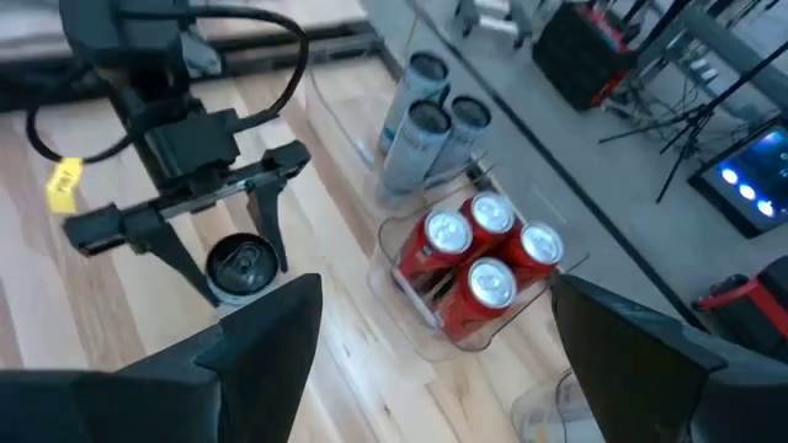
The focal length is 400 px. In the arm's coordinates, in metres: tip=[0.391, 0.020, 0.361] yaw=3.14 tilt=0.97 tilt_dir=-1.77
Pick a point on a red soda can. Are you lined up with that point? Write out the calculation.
Red soda can: at (436, 245)
Spot straight below the gripper: (313, 431)
Error right in the picture ≈ 0.095 m
Error up in the picture ≈ 0.164 m
Picture right, in the arm's axes = (cos(yaw), sin(yaw)) = (cos(3.14), sin(3.14)) = (-1.000, 0.002)
Picture up, in the arm's axes = (-sin(yaw), cos(yaw)) = (-0.002, -1.000)
Move = error right · picture right + error up · picture up = 0.095 · (-1.000, 0.002) + 0.164 · (-0.002, -1.000) = (-0.095, -0.164) m
Goal = tip + move = (0.391, 0.020) + (-0.095, -0.164) = (0.296, -0.144) m
Length of the move = √((-0.095)² + (-0.164)²) = 0.190 m
Lined up (within 0.02 m)? 0.190 ≥ 0.02, so no
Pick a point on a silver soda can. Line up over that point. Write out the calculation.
Silver soda can: at (425, 127)
Spot straight below the gripper: (313, 431)
Error right in the picture ≈ 0.075 m
Error up in the picture ≈ 0.294 m
Picture right, in the arm's axes = (cos(yaw), sin(yaw)) = (cos(3.14), sin(3.14)) = (-1.000, 0.002)
Picture up, in the arm's axes = (-sin(yaw), cos(yaw)) = (-0.002, -1.000)
Move = error right · picture right + error up · picture up = 0.075 · (-1.000, 0.002) + 0.294 · (-0.002, -1.000) = (-0.076, -0.294) m
Goal = tip + move = (0.391, 0.020) + (-0.076, -0.294) = (0.315, -0.274) m
Length of the move = √((-0.076)² + (-0.294)²) = 0.304 m
Lined up to begin with (within 0.02 m)? 0.304 ≥ 0.02, so no
